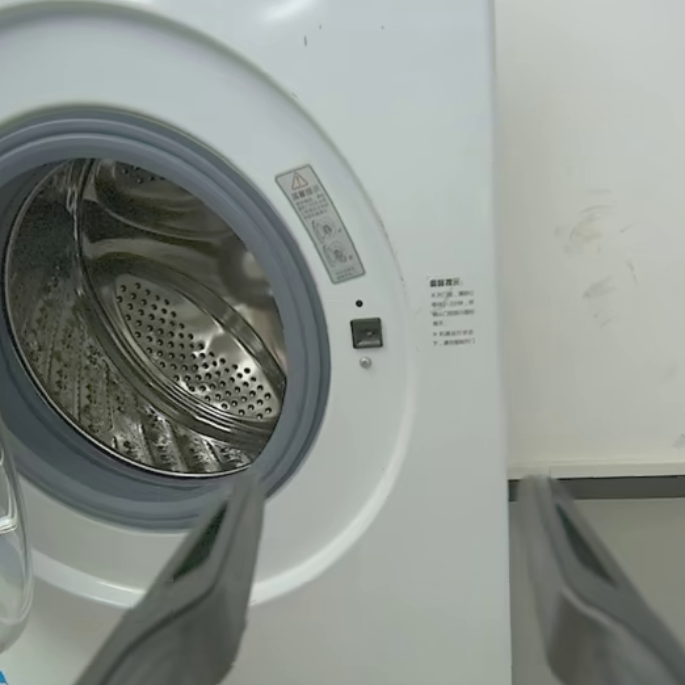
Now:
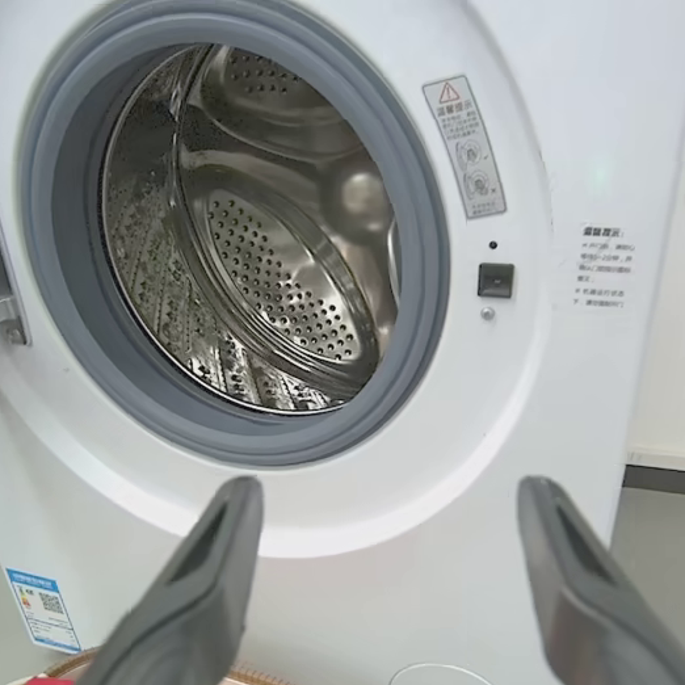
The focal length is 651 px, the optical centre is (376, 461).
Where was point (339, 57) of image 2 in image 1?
[199, 159]
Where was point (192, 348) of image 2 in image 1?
[115, 426]
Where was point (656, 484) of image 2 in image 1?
[571, 493]
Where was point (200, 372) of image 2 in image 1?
[124, 448]
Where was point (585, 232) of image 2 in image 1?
[431, 284]
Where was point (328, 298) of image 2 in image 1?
[242, 362]
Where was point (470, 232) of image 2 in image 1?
[337, 295]
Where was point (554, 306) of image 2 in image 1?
[418, 349]
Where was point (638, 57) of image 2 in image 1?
[447, 136]
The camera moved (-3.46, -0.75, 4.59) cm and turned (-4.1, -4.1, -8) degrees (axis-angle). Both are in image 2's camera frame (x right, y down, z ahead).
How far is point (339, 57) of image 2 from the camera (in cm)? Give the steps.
Match in image 1: (199, 159)
Lens distortion: small
With the camera's turn undone = (199, 159) rotated by (4.1, 4.1, 8) degrees = (290, 86)
Shift in x = 290 - 339 = -49 px
Pixels from centre = 290 - 376 = -86 px
Depth = (focal length * move right - pixels from centre * move ahead) / shift = (651 * (-3.46) - (-86) * 4.59) / (-49) = (-2252.46 - (-394.74)) / (-49) = -1857.72 / (-49) = 37.9 cm
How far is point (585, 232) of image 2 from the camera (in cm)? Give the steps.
Match in image 1: (431, 284)
Lens distortion: small
With the camera's turn undone = (431, 284) rotated by (4.1, 4.1, 8) degrees = (508, 244)
Shift in x = 508 - 585 = -77 px
Pixels from centre = 508 - 376 = 132 px
Depth = (focal length * move right - pixels from centre * move ahead) / shift = (651 * (-3.46) - 132 * 4.59) / (-77) = (-2252.46 - 605.88) / (-77) = -2858.34 / (-77) = 37.1 cm
